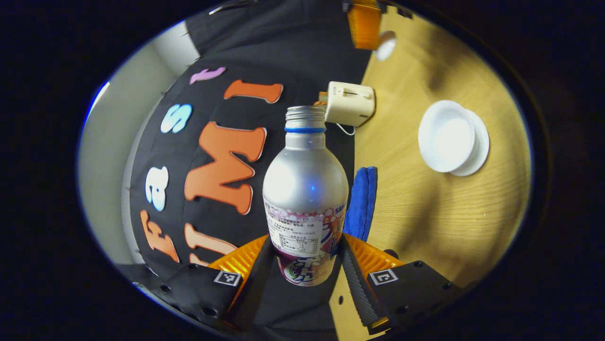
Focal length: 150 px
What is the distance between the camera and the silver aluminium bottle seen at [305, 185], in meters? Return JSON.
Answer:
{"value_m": 0.083}
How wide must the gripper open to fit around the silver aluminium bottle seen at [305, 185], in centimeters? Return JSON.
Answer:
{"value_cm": 5.5}
